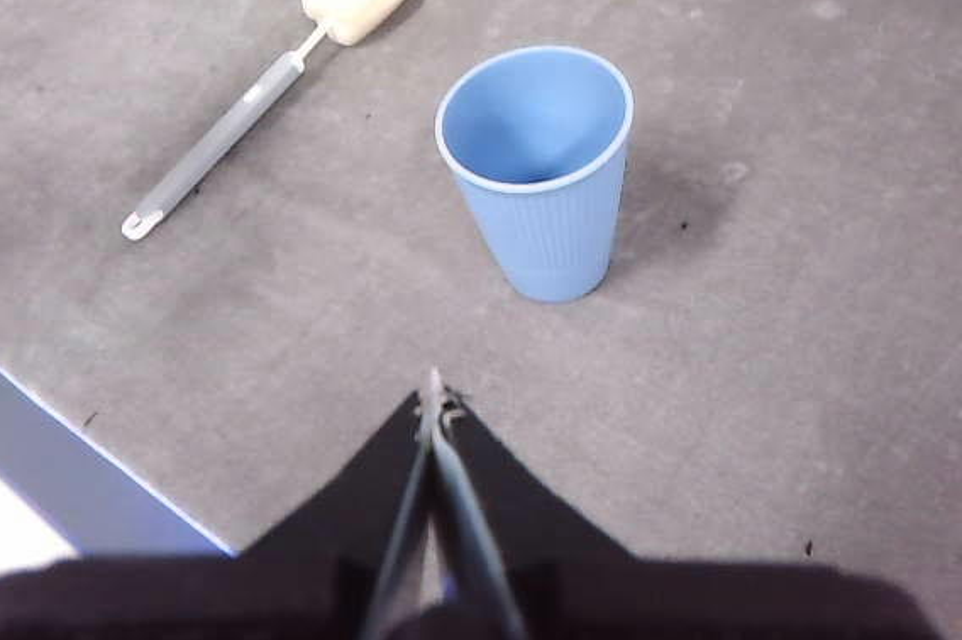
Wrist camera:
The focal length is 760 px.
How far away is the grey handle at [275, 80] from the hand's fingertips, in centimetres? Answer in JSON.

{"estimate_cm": 41.3}

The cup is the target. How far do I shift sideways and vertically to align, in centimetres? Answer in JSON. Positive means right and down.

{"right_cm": 4.8, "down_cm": -0.3}

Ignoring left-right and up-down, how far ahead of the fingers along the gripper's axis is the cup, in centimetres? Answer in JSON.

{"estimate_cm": 24.3}

